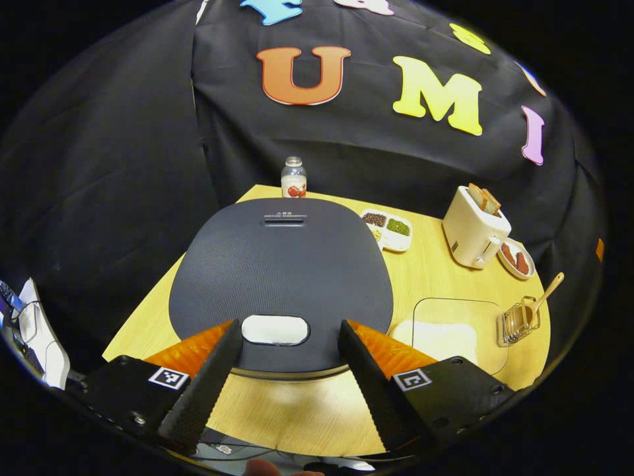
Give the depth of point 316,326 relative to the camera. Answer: 6.0 in
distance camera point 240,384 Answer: 8.8 in
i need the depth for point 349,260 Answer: 8.2 in
